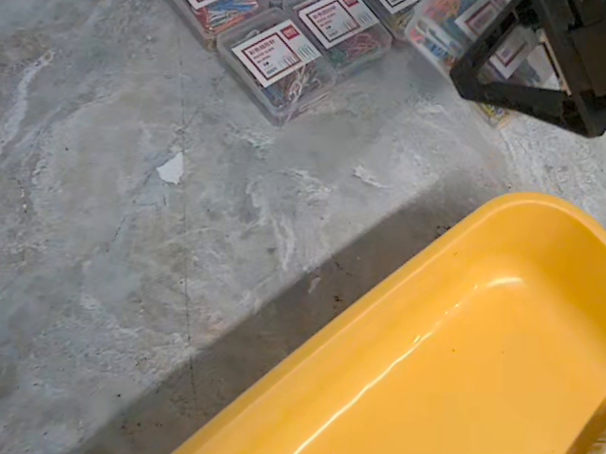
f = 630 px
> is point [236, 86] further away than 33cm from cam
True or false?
True
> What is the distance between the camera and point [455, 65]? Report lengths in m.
About 0.281m.
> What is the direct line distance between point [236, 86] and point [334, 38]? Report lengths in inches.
Just about 2.9in.
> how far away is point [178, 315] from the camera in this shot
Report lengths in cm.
Around 37.8cm.
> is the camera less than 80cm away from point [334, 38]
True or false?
True
